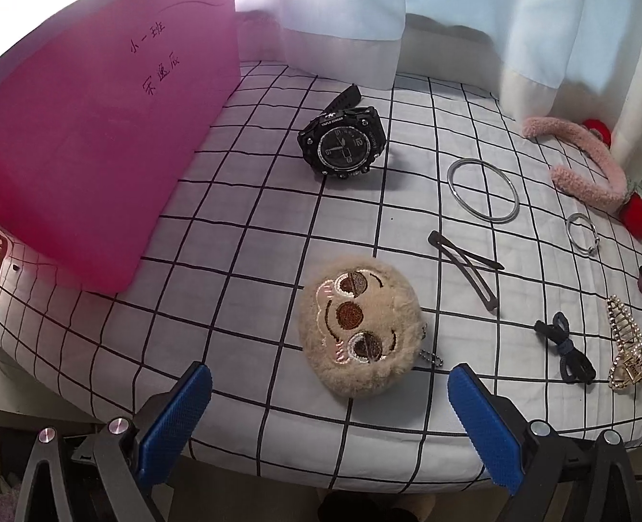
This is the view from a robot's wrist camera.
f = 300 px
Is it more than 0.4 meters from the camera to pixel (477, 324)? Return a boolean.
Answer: False
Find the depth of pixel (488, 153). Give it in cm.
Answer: Approximately 25.4 centimeters.
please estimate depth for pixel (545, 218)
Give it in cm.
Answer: Around 21.7 centimeters.
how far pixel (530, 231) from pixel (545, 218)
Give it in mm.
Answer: Close to 32 millimeters.
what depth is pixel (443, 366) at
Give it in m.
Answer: 0.164 meters.
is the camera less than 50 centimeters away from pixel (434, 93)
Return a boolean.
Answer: True
